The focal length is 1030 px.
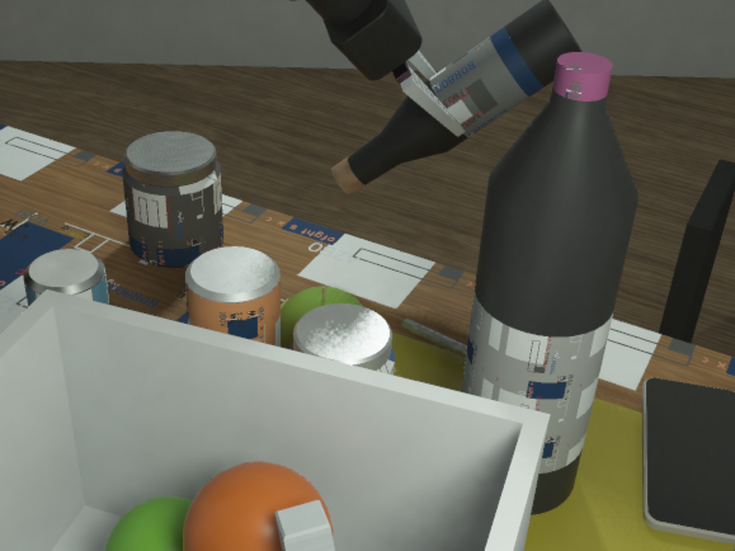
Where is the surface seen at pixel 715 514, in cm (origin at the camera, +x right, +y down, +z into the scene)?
(23.7, 16.3, 70.4)

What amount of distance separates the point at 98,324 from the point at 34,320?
35mm

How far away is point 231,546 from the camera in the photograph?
20.73 inches

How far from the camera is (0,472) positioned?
582 millimetres

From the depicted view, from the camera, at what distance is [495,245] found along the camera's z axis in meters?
0.608

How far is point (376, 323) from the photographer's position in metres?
0.671

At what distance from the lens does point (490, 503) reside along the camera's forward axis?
0.571 metres

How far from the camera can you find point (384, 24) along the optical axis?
0.750 m

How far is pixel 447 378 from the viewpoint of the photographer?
0.821 meters

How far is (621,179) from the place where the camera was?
583mm

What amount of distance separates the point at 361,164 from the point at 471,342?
0.276 m

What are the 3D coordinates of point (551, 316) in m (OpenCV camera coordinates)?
(0.109, 0.024, 0.610)

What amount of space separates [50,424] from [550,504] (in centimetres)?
33.4

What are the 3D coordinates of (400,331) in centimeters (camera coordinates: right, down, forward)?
(2.8, 4.7, 86.9)

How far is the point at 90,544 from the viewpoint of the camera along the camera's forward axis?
666 millimetres
